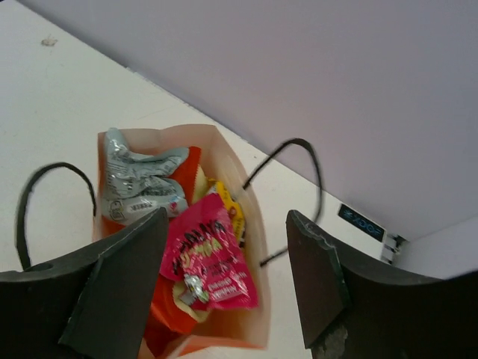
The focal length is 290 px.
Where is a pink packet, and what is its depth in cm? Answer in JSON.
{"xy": [203, 256], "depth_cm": 25.9}
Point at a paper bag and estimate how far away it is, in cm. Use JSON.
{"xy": [228, 328], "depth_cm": 24.7}
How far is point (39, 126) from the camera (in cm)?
53.3
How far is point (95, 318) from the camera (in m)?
0.076
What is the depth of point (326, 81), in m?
0.456
